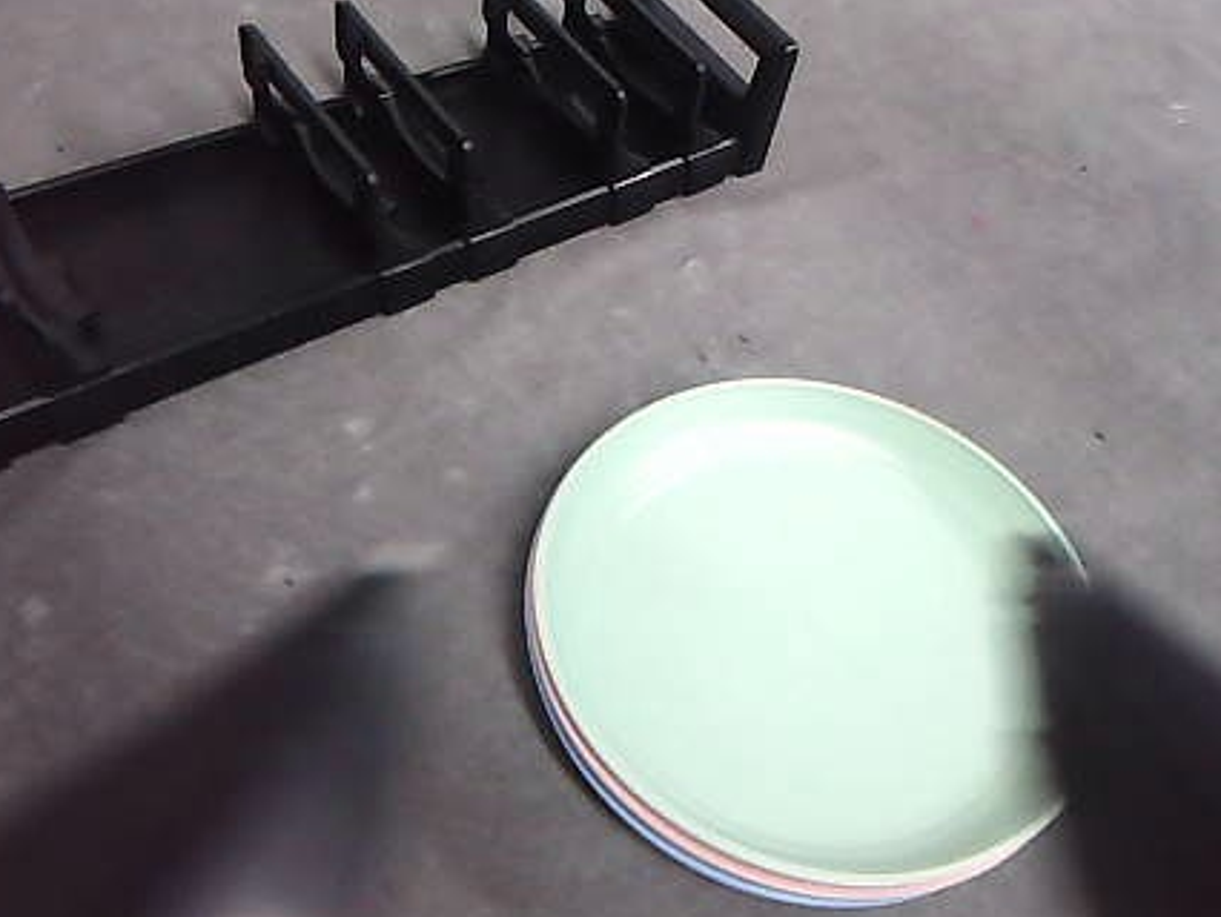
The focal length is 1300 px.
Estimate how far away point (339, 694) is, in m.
0.096
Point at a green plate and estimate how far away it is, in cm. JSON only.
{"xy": [783, 565], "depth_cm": 50.0}
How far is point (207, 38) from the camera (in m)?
0.636
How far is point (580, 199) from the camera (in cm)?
58.5
